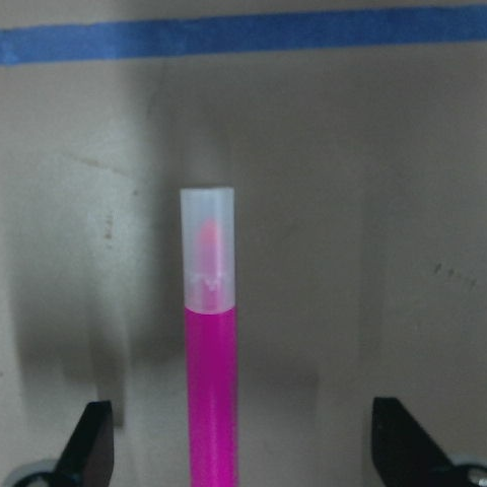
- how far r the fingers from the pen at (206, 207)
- Straight-line range from the fingertips to the pen at (206, 207): 7.3 cm.
